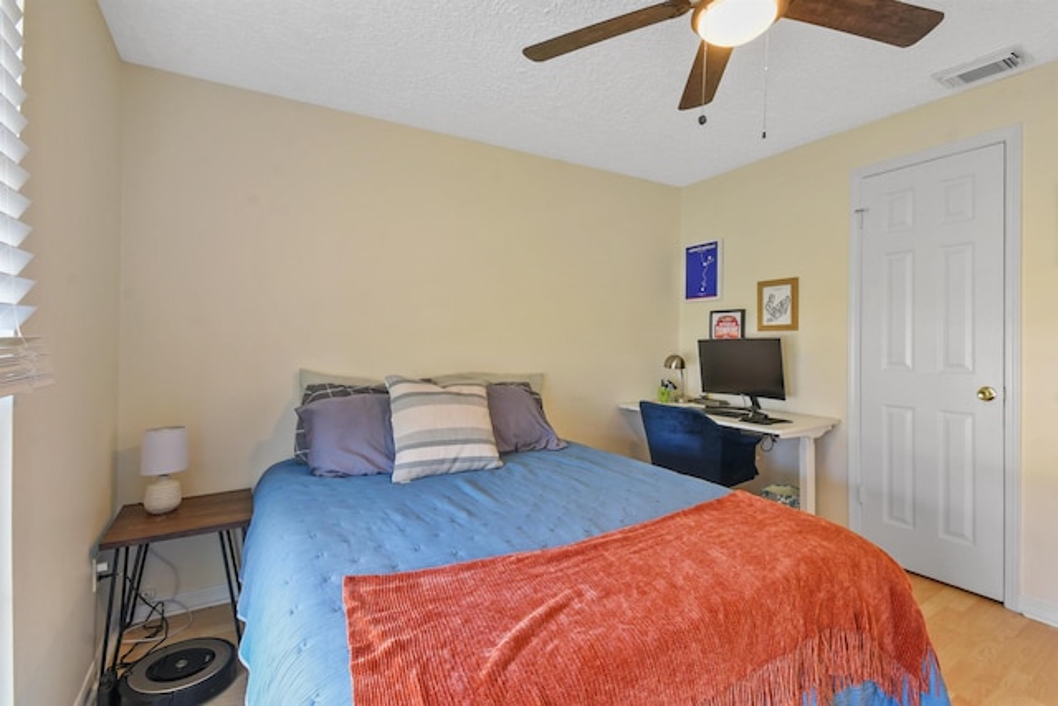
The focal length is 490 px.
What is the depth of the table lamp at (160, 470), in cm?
194.3
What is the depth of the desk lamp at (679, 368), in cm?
363.7
